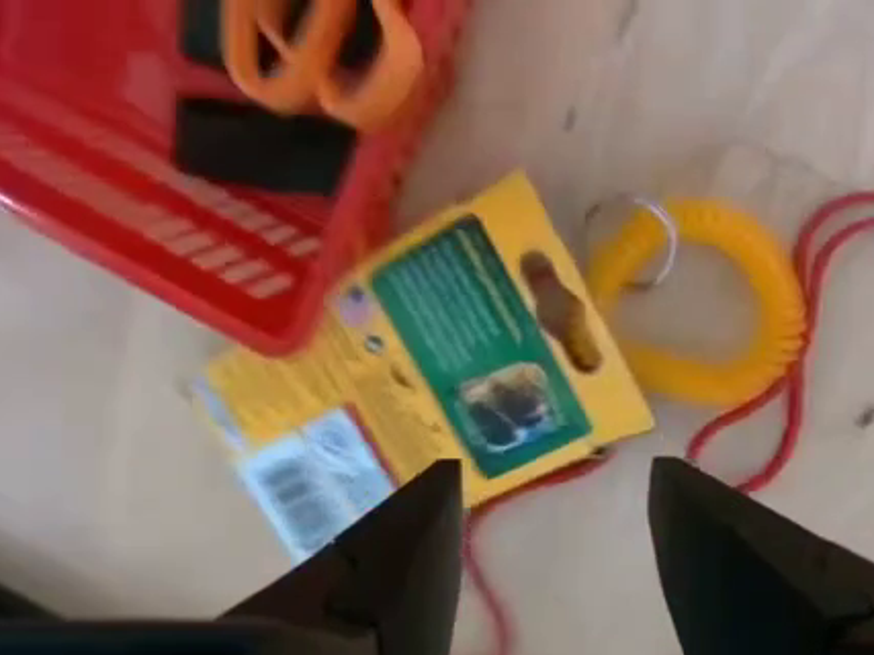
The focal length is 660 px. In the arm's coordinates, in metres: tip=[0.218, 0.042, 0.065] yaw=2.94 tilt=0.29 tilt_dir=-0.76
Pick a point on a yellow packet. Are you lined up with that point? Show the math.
Yellow packet: at (426, 369)
Going straight down, the gripper lands at: (590, 399)
Error right in the image: about -0.042 m
Error up in the image: about 0.006 m
Image right, in the arm's axes = (cos(yaw), sin(yaw)) = (cos(2.94), sin(2.94)) = (-0.980, 0.200)
Image up, in the arm's axes = (-sin(yaw), cos(yaw)) = (-0.200, -0.980)
Move = error right * image right + error up * image up = -0.042 * (-0.980, 0.200) + 0.006 * (-0.200, -0.980) = (0.040, -0.014) m
Goal = tip + move = (0.218, 0.042) + (0.040, -0.014) = (0.258, 0.028) m
Length of the move = sqrt(0.040^2 + (-0.014)^2) = 0.042 m
Lined up (within 0.02 m)? 0.042 >= 0.02, so no
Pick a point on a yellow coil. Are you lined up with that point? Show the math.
Yellow coil: at (703, 297)
Going straight down, the gripper lands at: (590, 399)
Error right in the image: about 0.025 m
Error up in the image: about 0.026 m
Image right, in the arm's axes = (cos(yaw), sin(yaw)) = (cos(2.94), sin(2.94)) = (-0.980, 0.200)
Image up, in the arm's axes = (-sin(yaw), cos(yaw)) = (-0.200, -0.980)
Move = error right * image right + error up * image up = 0.025 * (-0.980, 0.200) + 0.026 * (-0.200, -0.980) = (-0.030, -0.020) m
Goal = tip + move = (0.218, 0.042) + (-0.030, -0.020) = (0.188, 0.022) m
Length of the move = sqrt((-0.030)^2 + (-0.020)^2) = 0.036 m
Lined up (within 0.02 m)? 0.036 >= 0.02, so no
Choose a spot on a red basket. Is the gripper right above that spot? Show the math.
Red basket: at (140, 185)
Going straight down, the gripper lands at: (590, 399)
Error right in the image: about -0.107 m
Error up in the image: about 0.053 m
Image right, in the arm's axes = (cos(yaw), sin(yaw)) = (cos(2.94), sin(2.94)) = (-0.980, 0.200)
Image up, in the arm's axes = (-sin(yaw), cos(yaw)) = (-0.200, -0.980)
Move = error right * image right + error up * image up = -0.107 * (-0.980, 0.200) + 0.053 * (-0.200, -0.980) = (0.094, -0.073) m
Goal = tip + move = (0.218, 0.042) + (0.094, -0.073) = (0.312, -0.031) m
Length of the move = sqrt(0.094^2 + (-0.073)^2) = 0.119 m
Lined up (within 0.02 m)? 0.119 >= 0.02, so no
